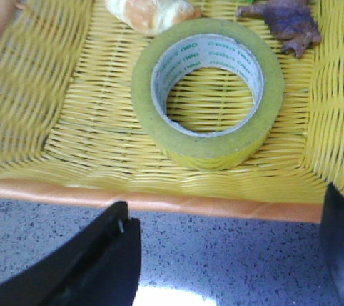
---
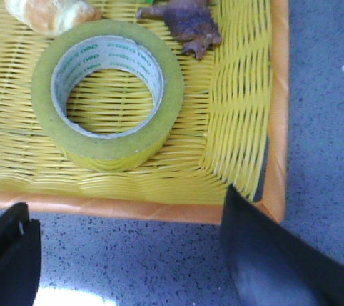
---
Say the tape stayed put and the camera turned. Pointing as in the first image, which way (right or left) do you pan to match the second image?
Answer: Right
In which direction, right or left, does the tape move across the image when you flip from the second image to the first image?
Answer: Right
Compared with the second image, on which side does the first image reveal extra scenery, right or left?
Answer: Left
